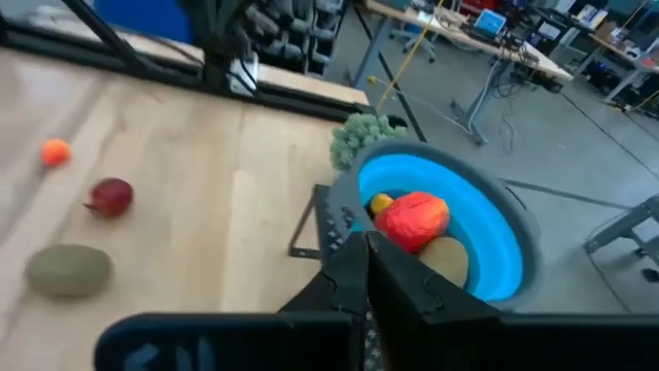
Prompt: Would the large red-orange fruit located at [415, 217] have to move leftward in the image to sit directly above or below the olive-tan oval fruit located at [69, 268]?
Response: Yes

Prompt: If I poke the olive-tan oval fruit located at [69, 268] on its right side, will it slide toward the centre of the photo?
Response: No

